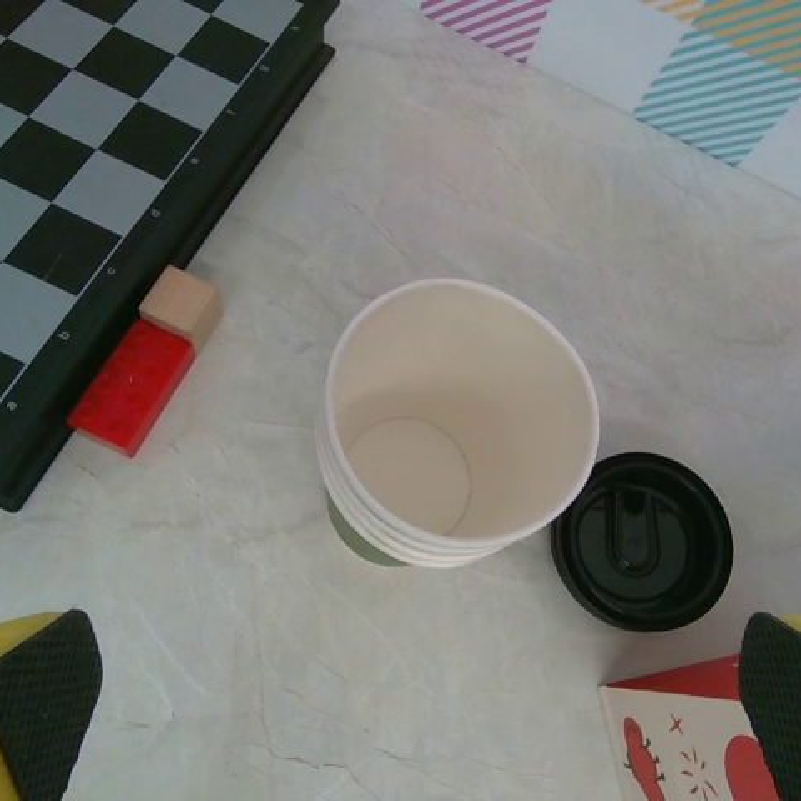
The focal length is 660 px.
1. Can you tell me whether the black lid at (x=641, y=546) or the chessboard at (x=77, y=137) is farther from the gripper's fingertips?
The chessboard.
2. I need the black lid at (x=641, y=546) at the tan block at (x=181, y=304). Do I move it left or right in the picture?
Left.
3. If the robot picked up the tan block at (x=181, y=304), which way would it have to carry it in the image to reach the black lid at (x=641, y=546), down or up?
Down.
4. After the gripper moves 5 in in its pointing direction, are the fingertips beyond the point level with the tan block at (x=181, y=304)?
No.
